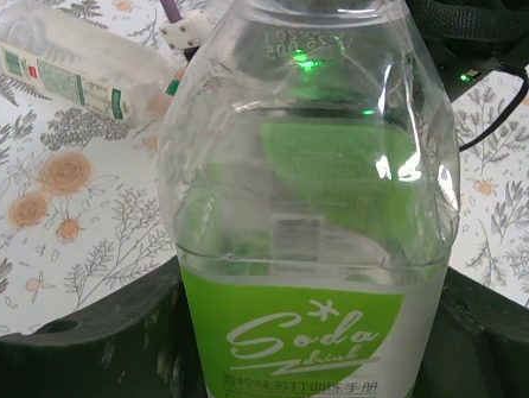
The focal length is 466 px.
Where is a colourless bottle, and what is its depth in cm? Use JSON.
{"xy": [79, 72], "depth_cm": 38.0}
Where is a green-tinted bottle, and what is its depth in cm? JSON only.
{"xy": [308, 194], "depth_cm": 8.4}
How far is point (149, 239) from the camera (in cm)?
37.7
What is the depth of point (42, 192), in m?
0.384
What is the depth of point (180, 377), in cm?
9.8
